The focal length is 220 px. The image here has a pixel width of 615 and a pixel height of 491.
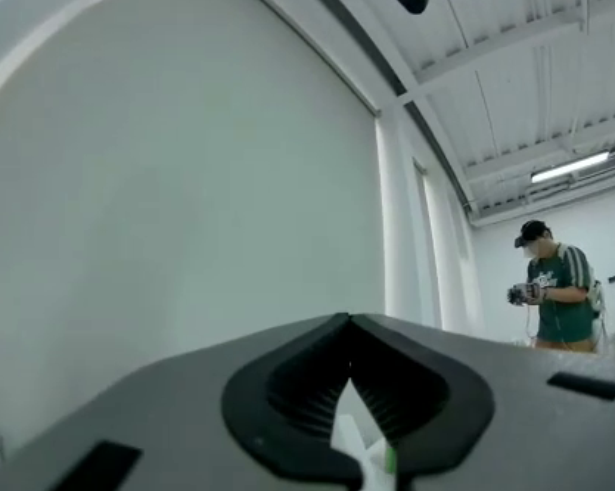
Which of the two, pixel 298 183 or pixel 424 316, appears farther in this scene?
pixel 424 316

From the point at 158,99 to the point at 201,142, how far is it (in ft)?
0.54

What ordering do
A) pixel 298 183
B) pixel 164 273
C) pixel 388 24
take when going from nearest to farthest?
pixel 164 273
pixel 298 183
pixel 388 24

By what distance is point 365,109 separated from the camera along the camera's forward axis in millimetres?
1367

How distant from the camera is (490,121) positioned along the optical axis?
1624mm

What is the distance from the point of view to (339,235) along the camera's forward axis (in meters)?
0.98

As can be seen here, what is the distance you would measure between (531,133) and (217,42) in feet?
10.22

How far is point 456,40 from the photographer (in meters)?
0.99

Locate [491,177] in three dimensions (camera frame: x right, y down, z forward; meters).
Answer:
(2.503, -0.872, 2.293)

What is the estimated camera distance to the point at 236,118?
646mm

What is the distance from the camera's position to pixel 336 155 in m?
1.03

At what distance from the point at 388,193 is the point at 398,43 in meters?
1.22

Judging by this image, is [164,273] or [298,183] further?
[298,183]

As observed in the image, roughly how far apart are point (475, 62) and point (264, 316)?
2.05 metres

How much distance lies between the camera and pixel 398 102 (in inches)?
56.82

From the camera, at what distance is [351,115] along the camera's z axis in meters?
1.20

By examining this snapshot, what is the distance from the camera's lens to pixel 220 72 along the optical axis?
1.967 feet

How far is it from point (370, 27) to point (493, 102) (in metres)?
1.49

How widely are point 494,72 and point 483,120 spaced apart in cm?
60.6

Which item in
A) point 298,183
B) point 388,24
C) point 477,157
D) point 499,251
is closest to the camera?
point 298,183

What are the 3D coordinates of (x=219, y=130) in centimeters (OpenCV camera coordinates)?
(-27.6, -33.2, 60.5)

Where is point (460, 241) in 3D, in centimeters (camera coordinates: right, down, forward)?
(205.2, -0.4, 256.4)
